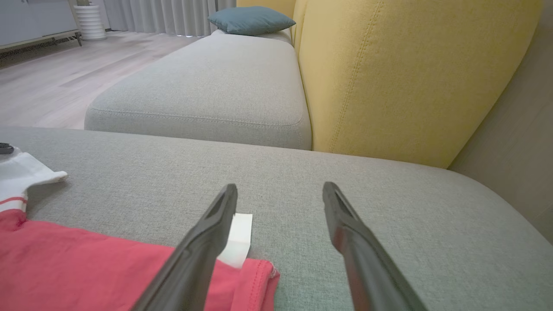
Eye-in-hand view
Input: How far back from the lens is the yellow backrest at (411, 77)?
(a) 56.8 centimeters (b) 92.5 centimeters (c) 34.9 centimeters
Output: c
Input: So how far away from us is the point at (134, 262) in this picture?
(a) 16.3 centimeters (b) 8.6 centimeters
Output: a
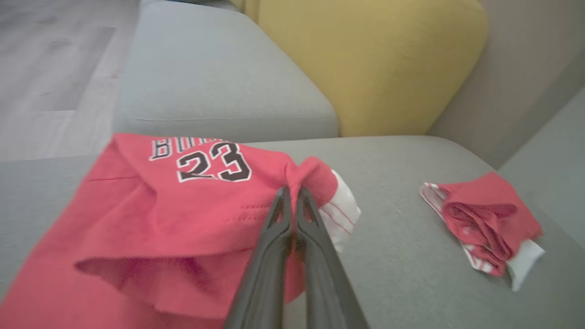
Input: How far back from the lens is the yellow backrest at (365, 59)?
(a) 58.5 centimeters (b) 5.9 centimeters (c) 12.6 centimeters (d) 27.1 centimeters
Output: a
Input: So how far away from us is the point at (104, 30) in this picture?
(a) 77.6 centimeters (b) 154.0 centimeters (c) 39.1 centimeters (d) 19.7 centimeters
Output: b
